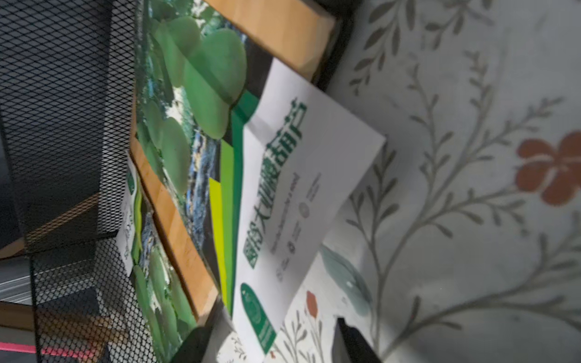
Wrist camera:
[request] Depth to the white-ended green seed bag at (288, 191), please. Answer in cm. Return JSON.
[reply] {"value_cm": 9.9}
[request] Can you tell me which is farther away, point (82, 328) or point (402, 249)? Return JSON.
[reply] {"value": "point (82, 328)"}
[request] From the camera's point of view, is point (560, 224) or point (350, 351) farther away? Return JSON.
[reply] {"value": "point (350, 351)"}
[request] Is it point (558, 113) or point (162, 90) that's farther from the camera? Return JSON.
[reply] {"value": "point (162, 90)"}
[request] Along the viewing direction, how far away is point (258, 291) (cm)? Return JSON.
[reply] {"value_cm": 12.7}
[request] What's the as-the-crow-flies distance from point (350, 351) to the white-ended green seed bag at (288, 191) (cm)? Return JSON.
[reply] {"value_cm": 4.5}
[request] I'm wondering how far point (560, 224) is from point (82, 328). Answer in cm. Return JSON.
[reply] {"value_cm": 52.4}
